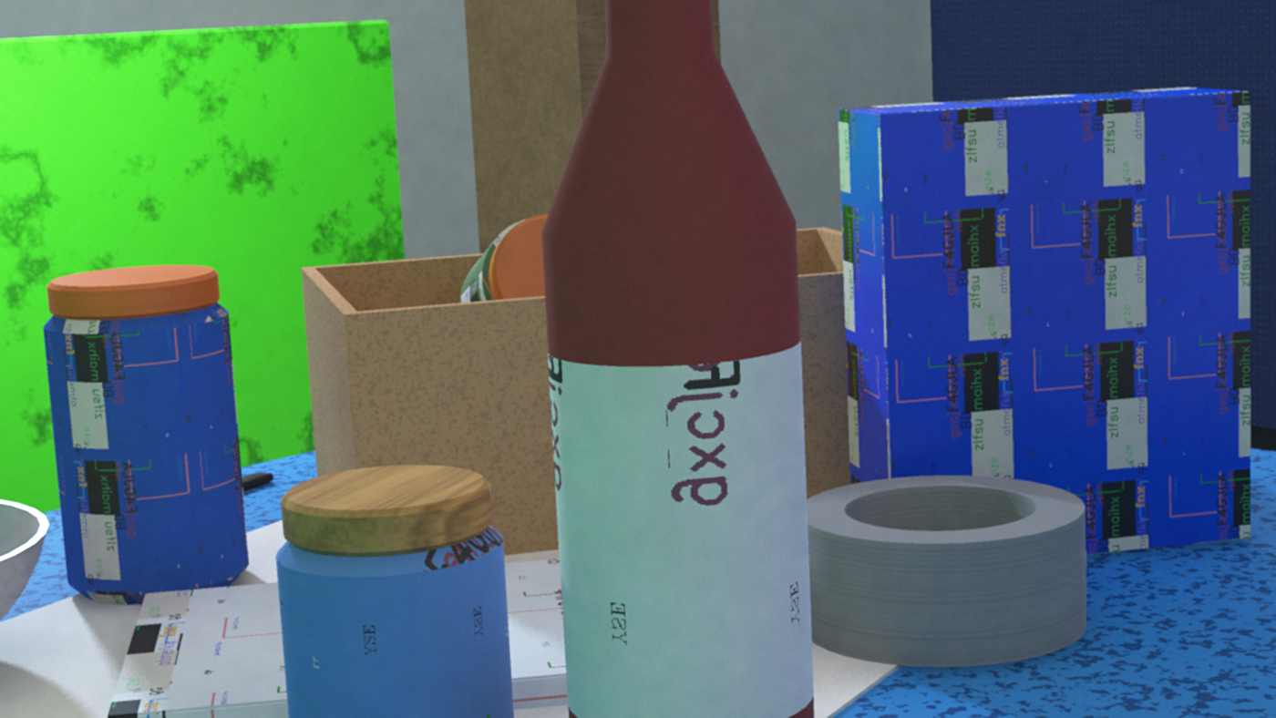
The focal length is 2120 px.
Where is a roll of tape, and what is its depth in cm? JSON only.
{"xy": [946, 573], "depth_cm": 79.2}
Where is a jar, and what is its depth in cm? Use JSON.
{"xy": [394, 596], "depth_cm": 65.3}
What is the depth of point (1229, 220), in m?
0.93
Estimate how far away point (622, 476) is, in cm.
61.0
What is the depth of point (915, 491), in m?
0.88
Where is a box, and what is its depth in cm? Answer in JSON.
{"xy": [1056, 302], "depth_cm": 92.2}
